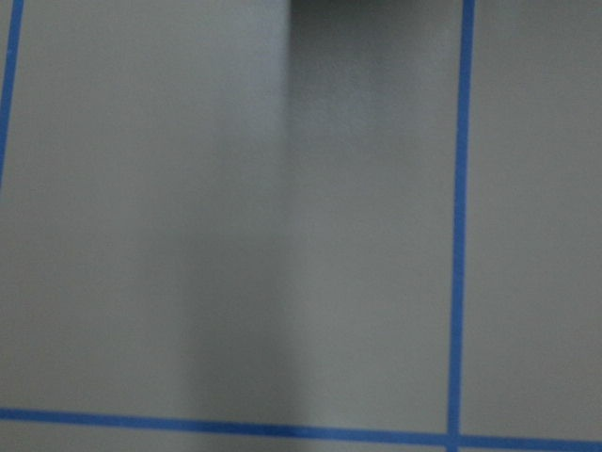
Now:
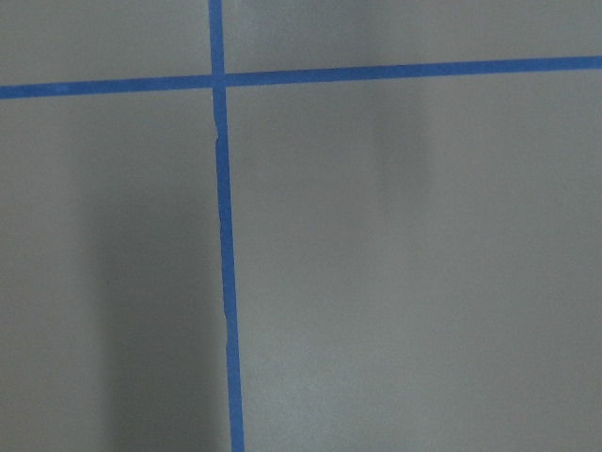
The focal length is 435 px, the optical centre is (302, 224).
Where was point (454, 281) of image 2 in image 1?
out of view
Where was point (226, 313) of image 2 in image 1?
out of view
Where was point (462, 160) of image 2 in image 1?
out of view
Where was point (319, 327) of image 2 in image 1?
out of view
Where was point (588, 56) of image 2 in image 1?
out of view
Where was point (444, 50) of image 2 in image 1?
out of view
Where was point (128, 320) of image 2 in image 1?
out of view
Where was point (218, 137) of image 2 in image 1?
out of view
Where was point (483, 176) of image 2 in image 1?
out of view
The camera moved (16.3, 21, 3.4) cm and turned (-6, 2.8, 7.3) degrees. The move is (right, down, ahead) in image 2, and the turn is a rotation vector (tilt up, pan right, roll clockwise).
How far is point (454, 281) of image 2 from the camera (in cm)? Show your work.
Match in image 1: out of view, so can't triangulate
Depth by eye ≈ 34.9 cm
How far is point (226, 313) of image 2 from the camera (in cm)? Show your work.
Match in image 1: out of view, so can't triangulate
Depth by eye ≈ 34.5 cm
